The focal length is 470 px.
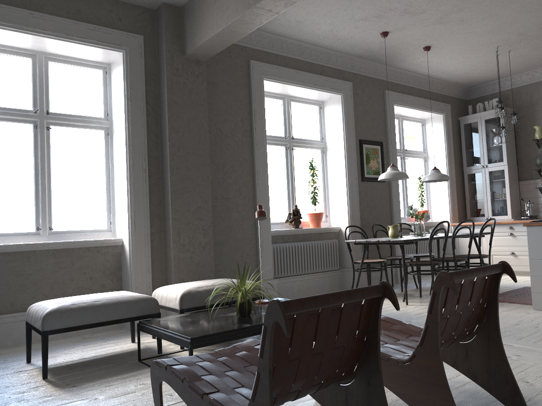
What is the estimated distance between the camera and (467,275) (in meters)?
2.00

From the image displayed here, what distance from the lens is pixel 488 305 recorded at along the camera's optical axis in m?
2.26

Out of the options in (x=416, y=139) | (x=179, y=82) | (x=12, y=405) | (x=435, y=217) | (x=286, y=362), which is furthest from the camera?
(x=416, y=139)

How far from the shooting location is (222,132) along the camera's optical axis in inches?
212

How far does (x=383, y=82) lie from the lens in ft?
23.9

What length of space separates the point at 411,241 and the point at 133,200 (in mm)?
3015

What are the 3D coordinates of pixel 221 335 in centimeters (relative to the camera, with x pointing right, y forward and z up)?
(-44, 293, -83)

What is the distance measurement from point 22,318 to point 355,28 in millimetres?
4718

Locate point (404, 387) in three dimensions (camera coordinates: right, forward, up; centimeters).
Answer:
(49, 206, -81)

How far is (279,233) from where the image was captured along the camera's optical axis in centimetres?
600

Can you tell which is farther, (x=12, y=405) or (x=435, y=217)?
(x=435, y=217)

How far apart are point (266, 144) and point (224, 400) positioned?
432 centimetres

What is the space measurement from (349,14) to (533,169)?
4523 mm

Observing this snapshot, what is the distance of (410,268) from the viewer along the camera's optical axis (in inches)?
301

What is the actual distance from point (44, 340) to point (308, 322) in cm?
238

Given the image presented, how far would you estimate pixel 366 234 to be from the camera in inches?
252

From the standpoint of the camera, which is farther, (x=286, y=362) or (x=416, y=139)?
(x=416, y=139)

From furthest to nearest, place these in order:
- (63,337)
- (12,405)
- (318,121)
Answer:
(318,121)
(63,337)
(12,405)

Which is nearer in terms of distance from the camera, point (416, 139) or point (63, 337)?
point (63, 337)

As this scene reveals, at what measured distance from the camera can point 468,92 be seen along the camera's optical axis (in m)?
8.71

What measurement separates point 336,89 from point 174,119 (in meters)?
2.64

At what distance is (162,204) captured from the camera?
486 centimetres

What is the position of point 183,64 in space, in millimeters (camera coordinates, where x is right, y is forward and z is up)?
(-1125, 4913, 1456)
